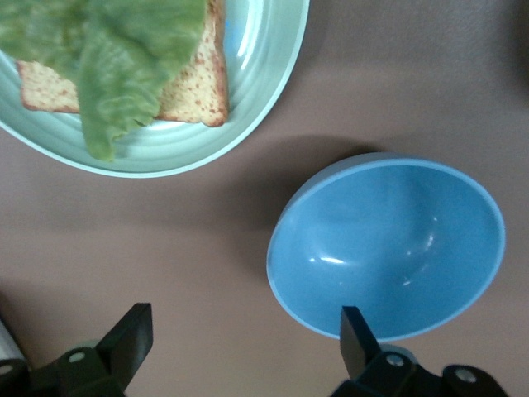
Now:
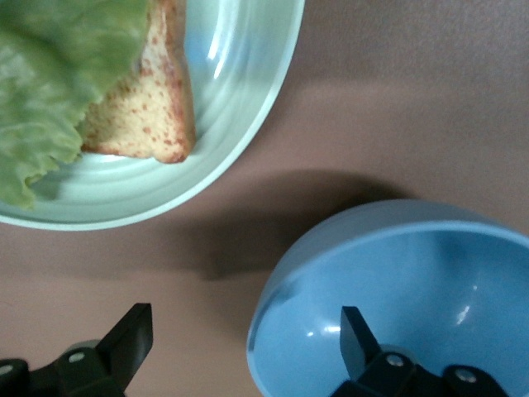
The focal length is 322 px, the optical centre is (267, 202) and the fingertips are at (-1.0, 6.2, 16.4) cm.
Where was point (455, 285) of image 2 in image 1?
[421, 219]
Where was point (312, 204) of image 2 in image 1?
[314, 162]
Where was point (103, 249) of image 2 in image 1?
[155, 197]
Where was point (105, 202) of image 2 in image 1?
[162, 158]
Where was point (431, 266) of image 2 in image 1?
[403, 204]
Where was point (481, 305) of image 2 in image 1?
[441, 235]
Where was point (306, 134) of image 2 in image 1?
[309, 107]
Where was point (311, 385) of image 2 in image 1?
[314, 302]
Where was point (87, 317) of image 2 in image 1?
[136, 260]
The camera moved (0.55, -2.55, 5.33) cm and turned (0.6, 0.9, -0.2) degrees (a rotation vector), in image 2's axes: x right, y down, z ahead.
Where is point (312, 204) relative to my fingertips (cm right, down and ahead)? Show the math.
Same point in image 1: (314, 162)
Lens distortion: small
Corrected for the turn = (314, 162) rotated by (-0.6, -0.9, 0.2) degrees = (309, 166)
Parallax in y = 166 − 204 = -38 px
Pixels from centre = 166 − 202 = -36 px
Depth = (focal length × move down − pixels from centre × move ahead) / parallax = (322 × (-2.55) − (-36) × 5.33) / (-38) = (-821.1 − (-191.88)) / (-38) = -629.22 / (-38) = 16.6 cm
Right of the camera = (x − centre x) × depth / focal length = (312 − 267) × 16.6 / 322 = 2.3 cm
Down from the camera = (y − centre y) × depth / focal length = (204 − 202) × 16.6 / 322 = 0.1 cm
Offset = (right, down, depth) − fingertips = (2.3, 0.1, 16.6) − (-1.0, 6.2, 16.4) = (3.3, -6.1, 0.2) cm
Would the fingertips close on that exact spot? no
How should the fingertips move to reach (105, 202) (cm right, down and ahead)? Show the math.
Same point in image 1: (162, 158)
Lens distortion: small
Corrected for the turn = (162, 158) rotated by (-0.6, -0.9, 0.2) degrees = (157, 161)
Parallax in x = 157 − 105 = 52 px
Pixels from centre = 157 − 267 = -110 px
Depth = (focal length × move right − pixels from centre × move ahead) / parallax = (322 × 0.55 − (-110) × 5.33) / 52 = (177.1 − (-586.3)) / 52 = 763.4 / 52 = 14.7 cm
Right of the camera = (x − centre x) × depth / focal length = (105 − 267) × 14.7 / 322 = -7.4 cm
Down from the camera = (y − centre y) × depth / focal length = (202 − 202) × 14.7 / 322 = 0.0 cm
Offset = (right, down, depth) − fingertips = (-7.4, 0.0, 14.7) − (-1.0, 6.2, 16.4) = (-6.4, -6.2, -1.7) cm
Would the fingertips close on that exact spot? no
